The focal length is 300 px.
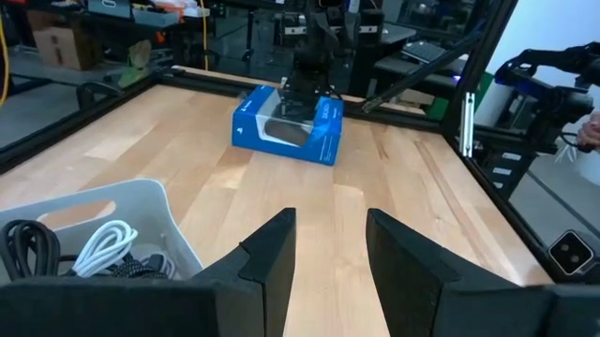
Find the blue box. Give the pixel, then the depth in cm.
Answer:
[285,126], 53.5 cm

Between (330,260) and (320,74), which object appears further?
(320,74)

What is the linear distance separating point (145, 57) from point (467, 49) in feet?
10.590

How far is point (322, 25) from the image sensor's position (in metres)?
0.511

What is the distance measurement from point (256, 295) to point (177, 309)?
0.071 feet

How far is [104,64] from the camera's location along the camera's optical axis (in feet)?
12.160

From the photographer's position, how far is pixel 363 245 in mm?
395

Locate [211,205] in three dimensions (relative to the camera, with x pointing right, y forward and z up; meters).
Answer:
(-0.125, 0.415, -0.046)

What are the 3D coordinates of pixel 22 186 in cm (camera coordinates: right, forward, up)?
(-35.9, 38.5, -1.9)

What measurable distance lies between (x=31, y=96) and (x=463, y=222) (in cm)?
389.3

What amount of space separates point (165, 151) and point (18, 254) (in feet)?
0.993

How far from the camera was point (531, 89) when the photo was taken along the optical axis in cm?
82.2

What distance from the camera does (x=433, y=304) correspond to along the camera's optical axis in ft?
0.199

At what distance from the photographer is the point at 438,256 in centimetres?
6.9

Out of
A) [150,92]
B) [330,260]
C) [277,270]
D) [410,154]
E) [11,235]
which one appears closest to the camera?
[277,270]

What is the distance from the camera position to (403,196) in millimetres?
509

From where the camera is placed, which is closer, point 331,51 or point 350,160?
point 331,51

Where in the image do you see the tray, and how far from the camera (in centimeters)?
[149,211], 31.3 centimeters

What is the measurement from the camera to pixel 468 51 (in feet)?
2.206
